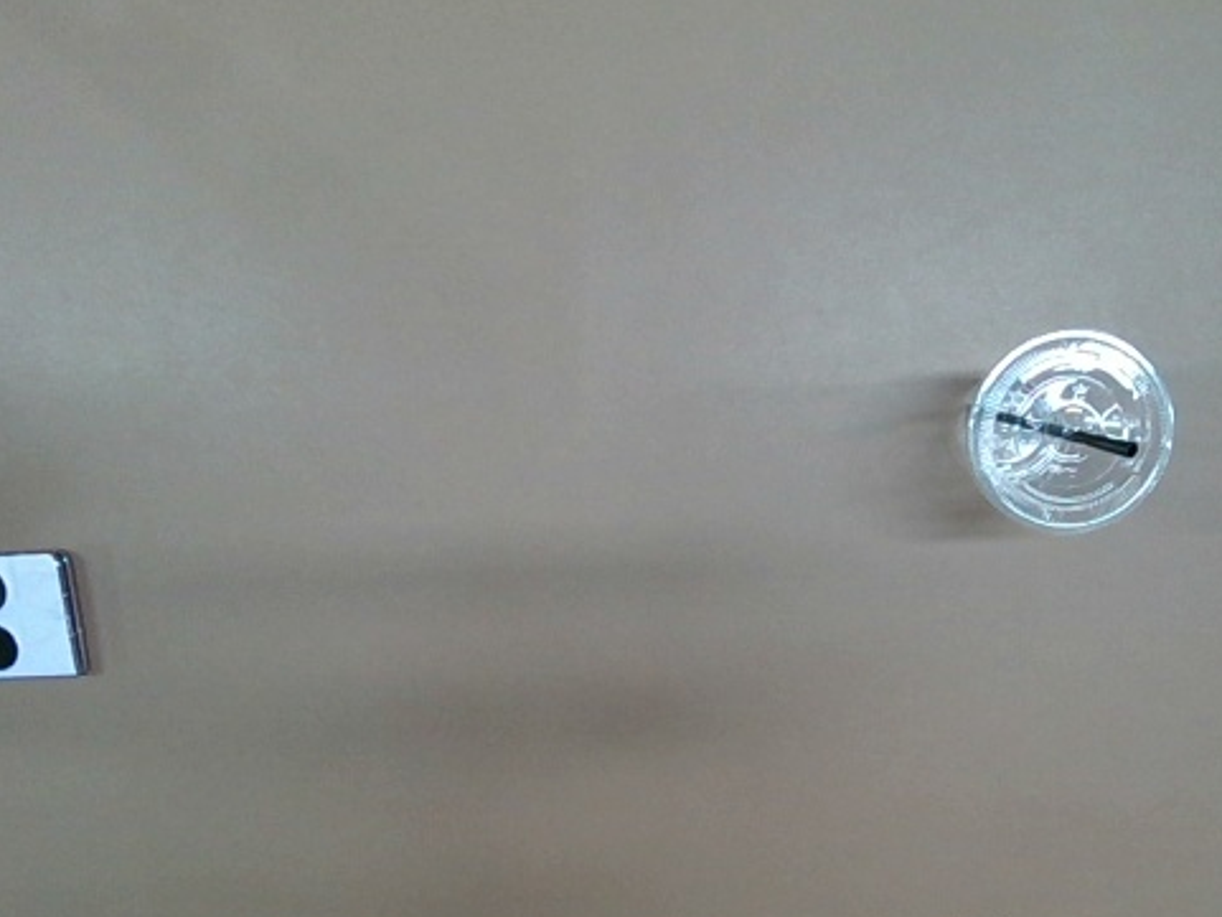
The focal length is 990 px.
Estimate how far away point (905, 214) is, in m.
0.591
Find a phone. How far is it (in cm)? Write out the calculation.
Location: (19, 595)
Endpoints: (10, 551), (29, 677)
Apparent size = √((29 − 10)² + (677 − 551)²) = 127 px
Real size ≈ 8.6 cm
Distance = focal length × real size ÷ apparent size = 990 × 8.6 ÷ 127 = 67.0 cm
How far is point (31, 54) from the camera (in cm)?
60.6
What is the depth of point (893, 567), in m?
0.631
